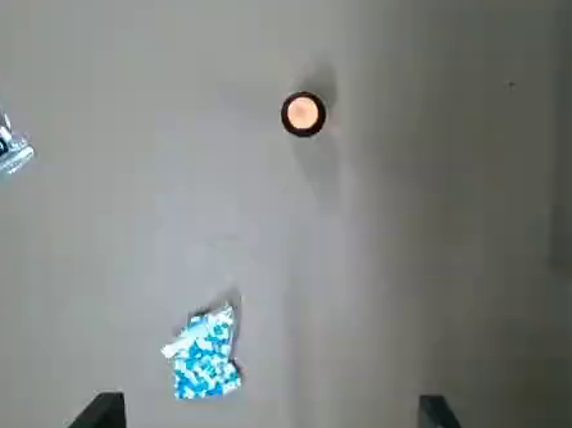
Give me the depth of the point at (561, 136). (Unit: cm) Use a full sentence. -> Looking through the camera, the point at (561, 136) is about 56.0 cm away.
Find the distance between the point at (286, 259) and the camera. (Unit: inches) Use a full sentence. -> The point at (286, 259) appears at a camera distance of 23.4 in.
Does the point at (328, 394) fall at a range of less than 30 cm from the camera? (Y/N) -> N
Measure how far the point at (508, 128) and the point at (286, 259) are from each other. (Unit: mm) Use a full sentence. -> As the crow flies, the point at (508, 128) to the point at (286, 259) is 296 mm.
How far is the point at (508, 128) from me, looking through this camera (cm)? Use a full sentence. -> Seen from the camera, the point at (508, 128) lies at a depth of 56.1 cm.
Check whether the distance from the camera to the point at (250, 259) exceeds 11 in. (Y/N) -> Y
